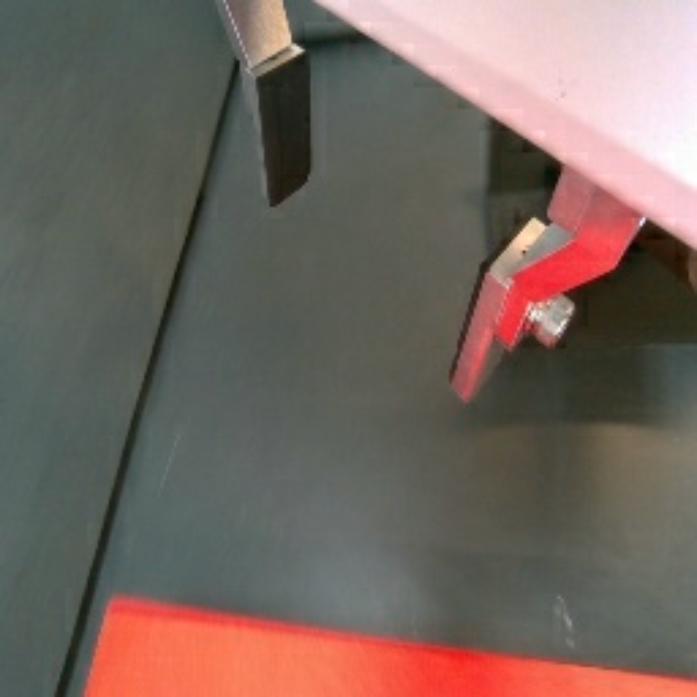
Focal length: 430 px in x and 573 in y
Need depth of the spot at (396, 311) from the camera. A rough figure will do.
Around 25 centimeters
Given the spot at (385, 216) and the spot at (480, 573), return the one farther from the camera.
The spot at (385, 216)
Please report the distance between the lens and the spot at (456, 496). A rough figure will do.
Around 21 centimeters
Given 20 centimeters, is the spot at (265, 148) nearer the camera than that? Return a boolean.
True
